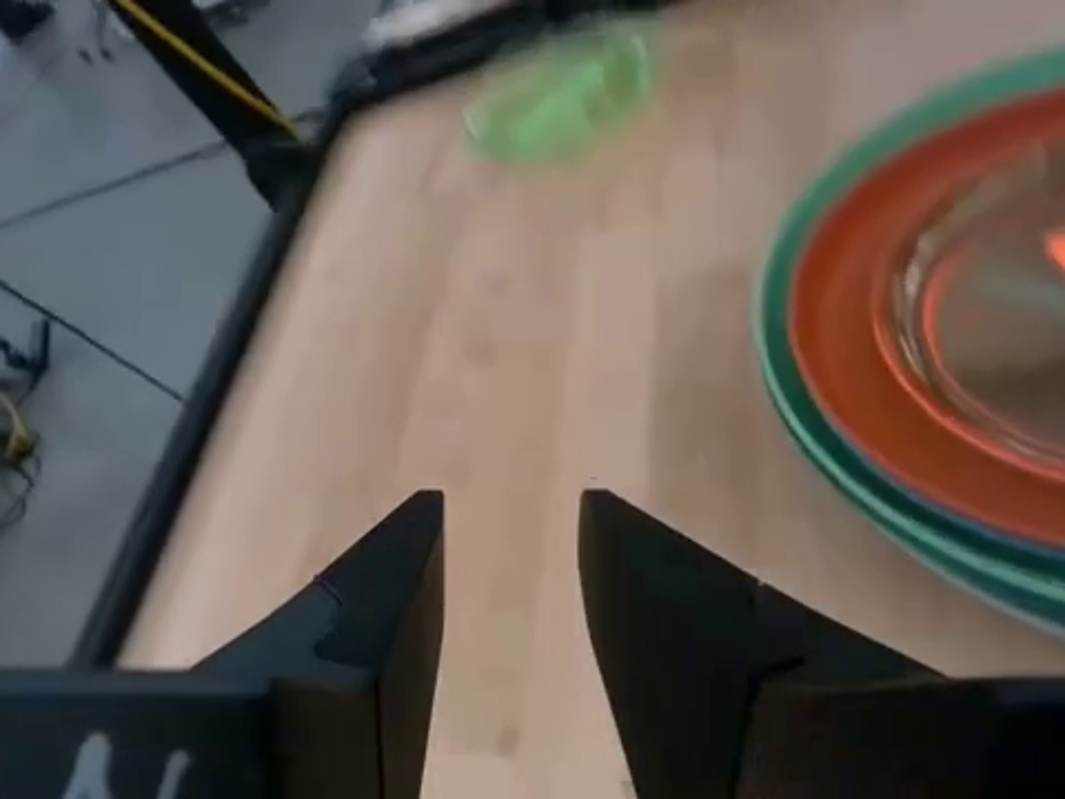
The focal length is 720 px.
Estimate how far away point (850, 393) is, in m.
0.246
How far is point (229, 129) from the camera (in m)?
1.541
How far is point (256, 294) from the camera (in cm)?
54.7
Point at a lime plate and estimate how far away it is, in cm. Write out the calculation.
Location: (560, 100)
Opposite edges: (471, 143), (654, 52)
Size in pixels = √((654 - 471)² + (143 - 52)²) = 204 px
Real size ≈ 14.1 cm
Distance = focal length · real size / size in pixels = 720 · 14.1 / 204 = 49.8 cm
